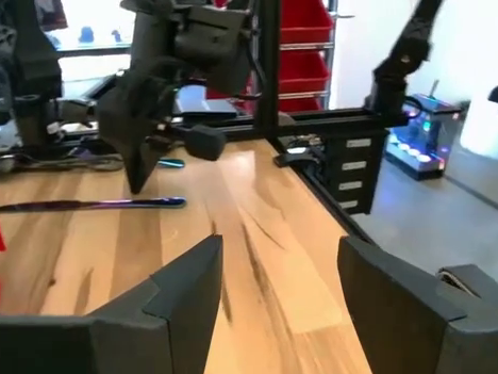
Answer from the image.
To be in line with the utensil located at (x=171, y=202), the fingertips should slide 9.4 centimeters to the left.
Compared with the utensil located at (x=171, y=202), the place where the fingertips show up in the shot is lower.
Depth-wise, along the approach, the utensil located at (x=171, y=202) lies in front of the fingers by 28.1 centimeters.
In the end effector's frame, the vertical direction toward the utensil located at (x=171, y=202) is down.
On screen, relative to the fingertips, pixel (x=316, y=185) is higher.
